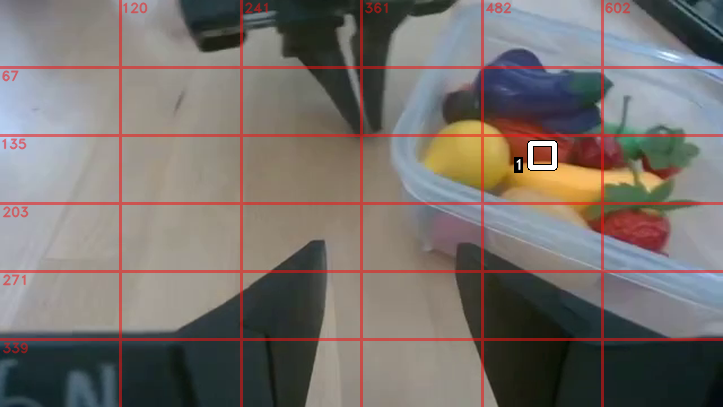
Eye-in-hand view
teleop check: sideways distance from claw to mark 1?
99 millimeters to the right.
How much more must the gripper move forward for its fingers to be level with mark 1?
119 millimeters.
